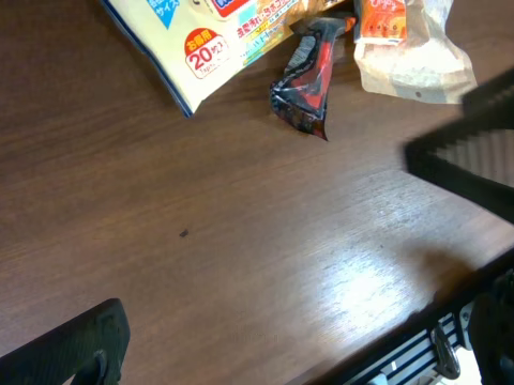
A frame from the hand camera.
As far as I can tell, the packet at (x=203, y=37) is 29.0 cm from the camera.
Lining my fingers up with the packet at (x=203, y=37) takes a sideways move of 8.1 cm left.
According to the wrist camera, the packet at (x=203, y=37) sits relative to the claw's center line at 6.1 cm up.
